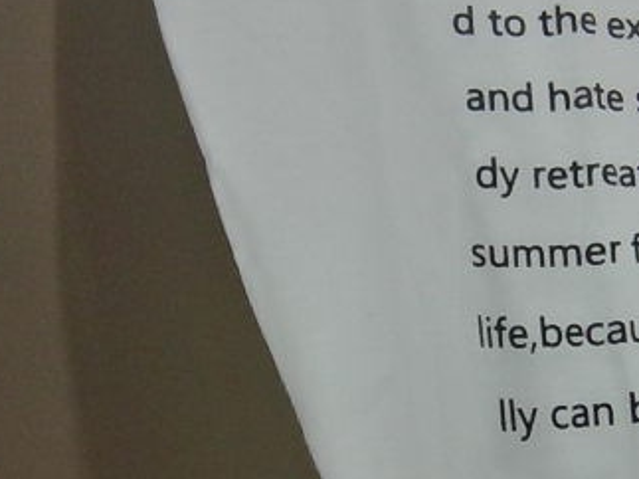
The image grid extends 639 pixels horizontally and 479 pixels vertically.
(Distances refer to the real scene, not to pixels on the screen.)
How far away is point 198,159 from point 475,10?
0.08 metres

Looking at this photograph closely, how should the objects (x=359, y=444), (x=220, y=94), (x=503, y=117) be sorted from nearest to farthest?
1. (x=359, y=444)
2. (x=220, y=94)
3. (x=503, y=117)

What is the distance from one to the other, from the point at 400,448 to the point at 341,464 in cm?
1.5

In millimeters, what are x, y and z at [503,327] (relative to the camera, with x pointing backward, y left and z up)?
(-235, -48, -23)

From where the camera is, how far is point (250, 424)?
0.766 ft

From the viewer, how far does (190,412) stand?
23.3cm

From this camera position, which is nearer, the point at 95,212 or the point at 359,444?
the point at 359,444

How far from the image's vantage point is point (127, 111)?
24.7 centimetres

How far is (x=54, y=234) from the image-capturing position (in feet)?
0.79

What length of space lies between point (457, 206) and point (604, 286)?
45 millimetres

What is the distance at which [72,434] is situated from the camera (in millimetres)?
229

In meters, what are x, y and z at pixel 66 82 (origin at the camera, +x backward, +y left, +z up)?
(-0.247, 0.065, 0.040)

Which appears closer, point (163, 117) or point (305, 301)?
point (305, 301)

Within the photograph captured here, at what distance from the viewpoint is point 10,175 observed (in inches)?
9.49

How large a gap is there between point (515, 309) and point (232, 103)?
0.09 meters

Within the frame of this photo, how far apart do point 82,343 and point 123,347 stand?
0.033 feet

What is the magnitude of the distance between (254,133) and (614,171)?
0.10m

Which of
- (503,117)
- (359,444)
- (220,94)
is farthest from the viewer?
(503,117)

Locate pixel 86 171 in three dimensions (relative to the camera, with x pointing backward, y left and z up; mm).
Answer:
(-243, 59, 17)

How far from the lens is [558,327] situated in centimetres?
23.6

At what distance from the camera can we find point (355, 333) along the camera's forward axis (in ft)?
0.69

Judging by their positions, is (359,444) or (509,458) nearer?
(359,444)

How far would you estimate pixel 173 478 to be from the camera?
0.750 feet
